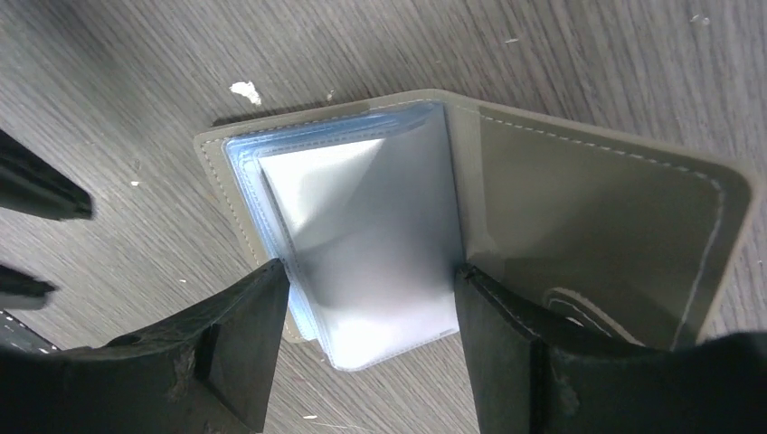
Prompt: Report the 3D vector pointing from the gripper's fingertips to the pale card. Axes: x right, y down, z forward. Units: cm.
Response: (-0.8, -2.5, -2.5)

